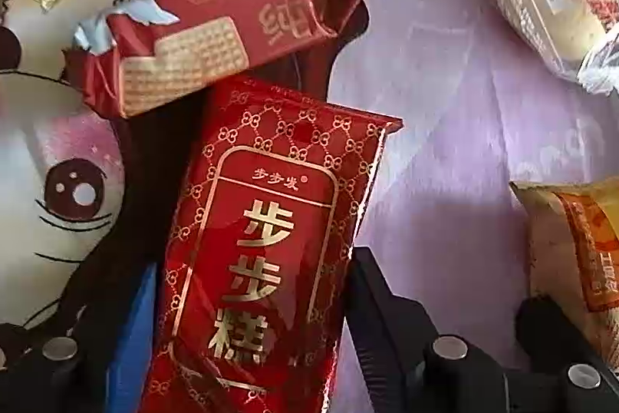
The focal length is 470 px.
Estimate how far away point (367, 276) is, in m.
0.103
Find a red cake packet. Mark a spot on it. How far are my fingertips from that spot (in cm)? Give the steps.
Where the fingertips would meet: at (247, 262), depth ≈ 13.1 cm
Red cake packet: at (282, 167), depth ≈ 11.9 cm
Ahead = object depth − fingertip depth = 11.9 − 13.1 = -1.2 cm
Right of the fingertips ≈ 0.9 cm
Down from the fingertips ≈ -2.8 cm
Total distance = √(ahead² + right² + down²) = √((-1.2)² + 0.9² + (-2.8)²) = 3.2 cm
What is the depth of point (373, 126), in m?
0.122
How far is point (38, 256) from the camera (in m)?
0.123
